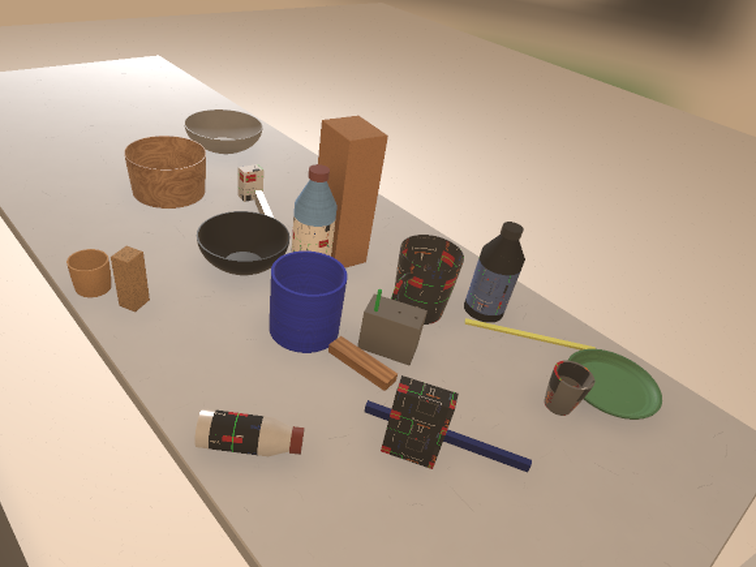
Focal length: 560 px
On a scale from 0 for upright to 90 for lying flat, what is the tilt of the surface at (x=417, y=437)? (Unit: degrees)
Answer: around 0°
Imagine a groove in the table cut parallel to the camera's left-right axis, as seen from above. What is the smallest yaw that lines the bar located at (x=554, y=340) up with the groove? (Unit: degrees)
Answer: around 9°
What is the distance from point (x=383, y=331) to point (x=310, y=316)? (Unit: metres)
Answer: around 0.104 m
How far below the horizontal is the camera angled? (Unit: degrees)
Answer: around 36°
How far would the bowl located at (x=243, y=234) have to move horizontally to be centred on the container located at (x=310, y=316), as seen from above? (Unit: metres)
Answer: around 0.181 m
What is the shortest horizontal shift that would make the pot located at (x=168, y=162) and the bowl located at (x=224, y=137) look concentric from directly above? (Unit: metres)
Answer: around 0.230 m
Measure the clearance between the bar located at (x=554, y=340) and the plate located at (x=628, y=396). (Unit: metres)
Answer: around 0.010 m
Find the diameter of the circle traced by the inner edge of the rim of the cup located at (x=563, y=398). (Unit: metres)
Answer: around 0.045 m
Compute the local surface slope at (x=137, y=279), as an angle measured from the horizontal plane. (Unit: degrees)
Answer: around 89°
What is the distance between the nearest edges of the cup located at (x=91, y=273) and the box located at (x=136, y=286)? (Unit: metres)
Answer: around 0.032 m
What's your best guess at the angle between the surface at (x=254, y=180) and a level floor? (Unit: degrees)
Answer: around 90°
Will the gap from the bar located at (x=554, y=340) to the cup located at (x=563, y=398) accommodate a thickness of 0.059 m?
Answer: yep
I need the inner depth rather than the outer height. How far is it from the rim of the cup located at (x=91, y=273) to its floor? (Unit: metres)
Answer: around 0.046 m
